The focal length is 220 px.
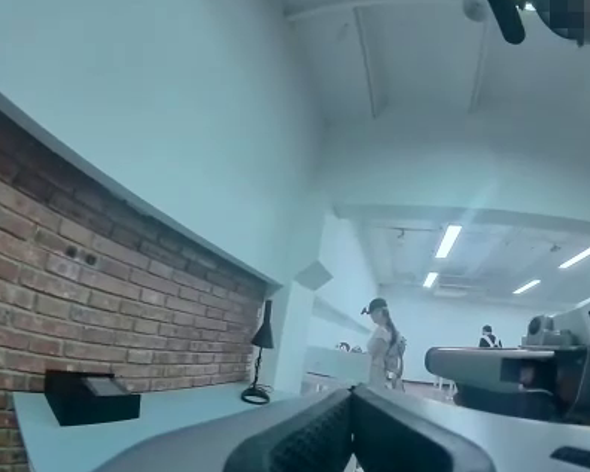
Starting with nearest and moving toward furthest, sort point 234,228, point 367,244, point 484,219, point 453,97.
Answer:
point 234,228 < point 484,219 < point 453,97 < point 367,244

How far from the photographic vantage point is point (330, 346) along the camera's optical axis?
278.7 cm

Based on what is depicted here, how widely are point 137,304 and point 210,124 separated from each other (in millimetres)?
788

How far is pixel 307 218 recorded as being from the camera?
169.8 centimetres

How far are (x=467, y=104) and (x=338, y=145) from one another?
130.9 cm

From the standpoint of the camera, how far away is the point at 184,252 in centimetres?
102.0

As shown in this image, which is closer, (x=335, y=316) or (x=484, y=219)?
(x=484, y=219)

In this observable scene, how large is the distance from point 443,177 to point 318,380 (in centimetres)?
201.0

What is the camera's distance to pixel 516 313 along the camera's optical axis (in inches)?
148.50

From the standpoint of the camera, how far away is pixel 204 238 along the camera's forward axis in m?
0.97

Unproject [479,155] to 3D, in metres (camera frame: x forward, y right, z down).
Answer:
(1.454, 1.443, -0.735)

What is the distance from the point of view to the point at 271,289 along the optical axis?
1564mm

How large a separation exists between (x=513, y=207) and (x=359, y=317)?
336.4 centimetres

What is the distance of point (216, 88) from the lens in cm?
97.8

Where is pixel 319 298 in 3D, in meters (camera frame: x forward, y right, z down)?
(2.148, 0.230, 0.612)

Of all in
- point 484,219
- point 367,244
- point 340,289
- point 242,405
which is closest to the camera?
point 242,405

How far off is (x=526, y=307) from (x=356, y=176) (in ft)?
19.88

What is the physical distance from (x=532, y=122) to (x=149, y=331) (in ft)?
10.38

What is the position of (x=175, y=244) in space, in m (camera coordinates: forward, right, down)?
(0.982, -0.529, 0.027)

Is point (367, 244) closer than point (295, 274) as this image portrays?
No

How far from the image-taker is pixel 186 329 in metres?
0.99

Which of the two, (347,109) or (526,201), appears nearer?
(526,201)

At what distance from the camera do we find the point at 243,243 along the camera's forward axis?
1.19 metres
